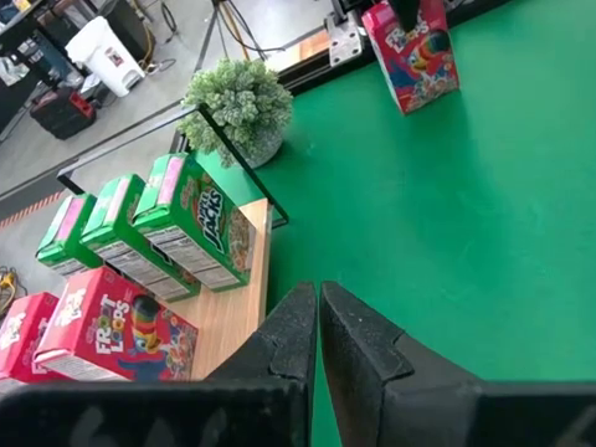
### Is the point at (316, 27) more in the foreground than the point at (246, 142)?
No

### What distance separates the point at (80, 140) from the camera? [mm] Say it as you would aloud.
Three thousand five hundred fifteen millimetres

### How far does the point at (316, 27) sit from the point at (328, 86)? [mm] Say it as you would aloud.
Two thousand three hundred five millimetres

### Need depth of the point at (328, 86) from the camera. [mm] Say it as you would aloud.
Six hundred sixteen millimetres

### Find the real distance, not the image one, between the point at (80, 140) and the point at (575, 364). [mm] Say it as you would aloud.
Three thousand nine hundred seventy-six millimetres

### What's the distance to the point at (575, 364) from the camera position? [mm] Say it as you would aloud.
Two hundred seventy-three millimetres

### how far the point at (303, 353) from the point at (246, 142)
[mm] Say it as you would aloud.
Four hundred sixty-one millimetres

